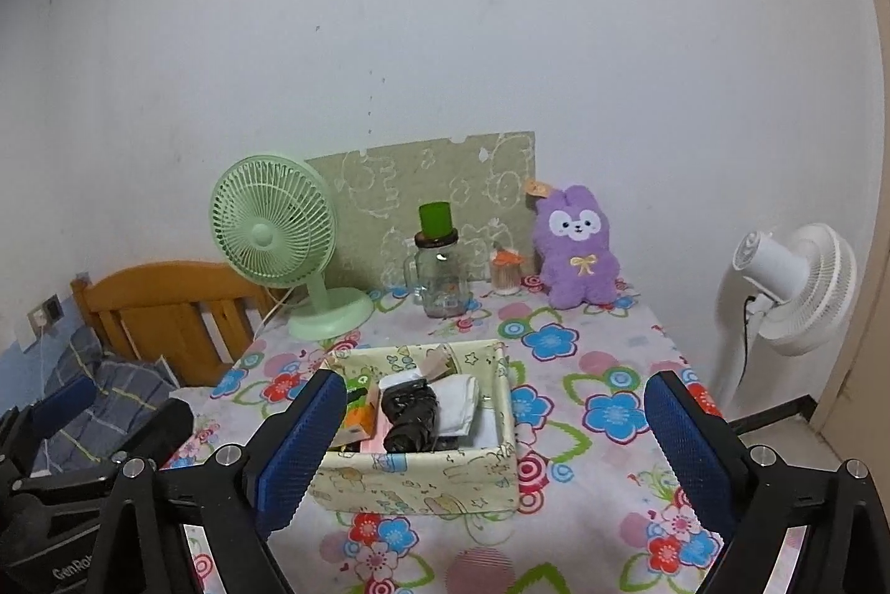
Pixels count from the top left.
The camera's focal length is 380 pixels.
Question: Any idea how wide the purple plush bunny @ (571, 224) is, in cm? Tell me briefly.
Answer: The estimated width of the purple plush bunny @ (571, 224) is 12 centimeters.

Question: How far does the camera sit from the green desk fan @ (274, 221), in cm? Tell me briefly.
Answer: From where the picture was taken, the green desk fan @ (274, 221) is about 47 centimeters away.

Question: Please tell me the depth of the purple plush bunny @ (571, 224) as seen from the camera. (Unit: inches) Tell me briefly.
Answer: The depth of the purple plush bunny @ (571, 224) is 25 inches.

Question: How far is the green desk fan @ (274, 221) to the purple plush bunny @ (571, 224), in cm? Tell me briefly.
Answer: The distance from the green desk fan @ (274, 221) to the purple plush bunny @ (571, 224) is 47 centimeters.

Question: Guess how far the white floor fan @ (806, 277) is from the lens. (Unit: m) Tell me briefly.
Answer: Along the camera's viewing axis, the white floor fan @ (806, 277) is 0.57 meters out.

